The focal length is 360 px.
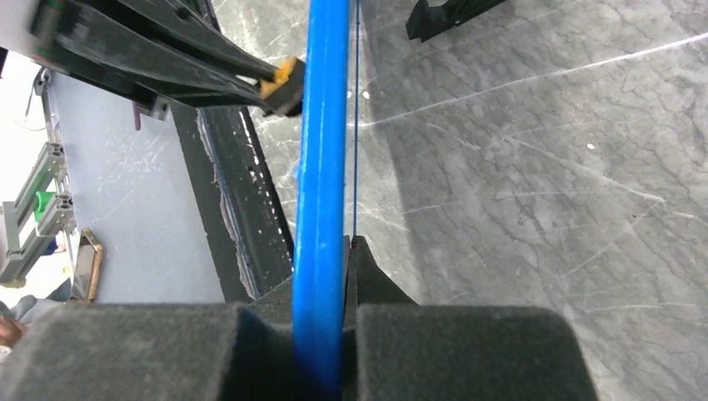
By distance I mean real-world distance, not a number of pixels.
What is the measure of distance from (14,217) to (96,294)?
404mm

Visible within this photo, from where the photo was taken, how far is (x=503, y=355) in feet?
0.100

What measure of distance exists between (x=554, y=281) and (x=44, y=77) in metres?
1.037

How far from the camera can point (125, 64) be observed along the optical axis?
18.4 cm

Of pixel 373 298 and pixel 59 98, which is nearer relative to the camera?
pixel 373 298

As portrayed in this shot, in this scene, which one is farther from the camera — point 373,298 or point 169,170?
point 169,170

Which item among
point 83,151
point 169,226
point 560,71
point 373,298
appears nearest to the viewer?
point 373,298

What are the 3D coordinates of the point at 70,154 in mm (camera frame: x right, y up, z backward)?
(-571, 88, -705)

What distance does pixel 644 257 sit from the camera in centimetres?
20.0

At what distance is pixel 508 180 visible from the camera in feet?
0.792

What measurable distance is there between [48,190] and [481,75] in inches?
36.43

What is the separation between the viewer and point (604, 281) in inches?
8.27

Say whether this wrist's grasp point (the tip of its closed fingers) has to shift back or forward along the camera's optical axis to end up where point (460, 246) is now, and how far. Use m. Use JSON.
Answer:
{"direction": "forward", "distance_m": 0.110}

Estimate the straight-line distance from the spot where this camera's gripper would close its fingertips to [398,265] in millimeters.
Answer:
147

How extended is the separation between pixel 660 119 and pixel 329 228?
8.71 inches

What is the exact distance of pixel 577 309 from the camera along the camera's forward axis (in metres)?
0.217

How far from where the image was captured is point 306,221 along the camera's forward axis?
66 mm

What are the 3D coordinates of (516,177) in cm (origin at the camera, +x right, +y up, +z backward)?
(10.3, 1.4, -23.9)

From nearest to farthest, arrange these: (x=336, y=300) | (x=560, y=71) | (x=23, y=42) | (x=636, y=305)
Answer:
(x=336, y=300) → (x=23, y=42) → (x=636, y=305) → (x=560, y=71)

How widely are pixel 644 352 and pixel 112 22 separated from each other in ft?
1.074

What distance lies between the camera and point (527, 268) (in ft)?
0.768

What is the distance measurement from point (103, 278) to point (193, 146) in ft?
1.113

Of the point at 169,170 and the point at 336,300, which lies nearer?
the point at 336,300

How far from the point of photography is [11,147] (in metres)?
0.898

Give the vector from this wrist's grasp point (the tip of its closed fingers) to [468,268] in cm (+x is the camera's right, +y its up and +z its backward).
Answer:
(8.2, -3.1, -10.6)

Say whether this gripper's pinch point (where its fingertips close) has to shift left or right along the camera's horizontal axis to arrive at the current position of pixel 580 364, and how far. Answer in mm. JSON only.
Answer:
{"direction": "right", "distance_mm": 25}

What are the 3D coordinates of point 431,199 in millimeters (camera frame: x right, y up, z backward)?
(53, 0, -273)
